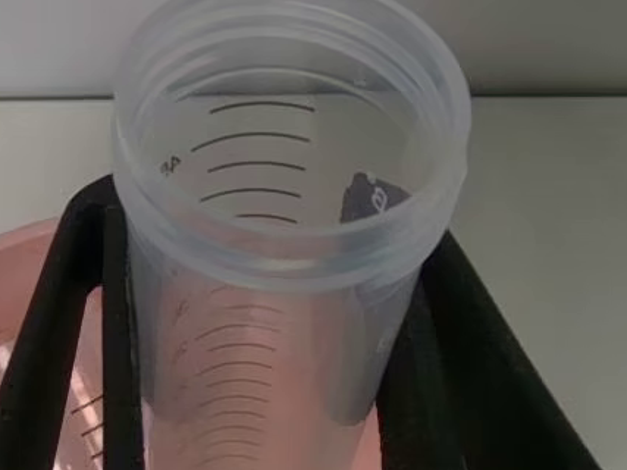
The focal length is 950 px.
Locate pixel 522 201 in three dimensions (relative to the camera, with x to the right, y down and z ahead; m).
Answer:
(0.055, -0.009, 0.268)

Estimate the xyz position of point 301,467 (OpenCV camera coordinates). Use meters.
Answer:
(-0.002, 0.029, 0.121)

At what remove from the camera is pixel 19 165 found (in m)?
0.252

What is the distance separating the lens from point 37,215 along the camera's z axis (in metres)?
0.248

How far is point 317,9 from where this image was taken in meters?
0.115

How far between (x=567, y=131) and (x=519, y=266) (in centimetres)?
4.4

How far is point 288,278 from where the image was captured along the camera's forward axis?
3.71 inches

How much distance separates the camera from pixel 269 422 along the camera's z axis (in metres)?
0.112

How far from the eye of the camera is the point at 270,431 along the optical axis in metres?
0.113

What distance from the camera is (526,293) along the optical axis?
258 mm

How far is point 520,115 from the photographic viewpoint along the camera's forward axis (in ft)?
0.910

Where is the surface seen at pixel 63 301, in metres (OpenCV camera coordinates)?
(-0.028, 0.007, 0.103)

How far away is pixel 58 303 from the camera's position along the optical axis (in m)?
0.102
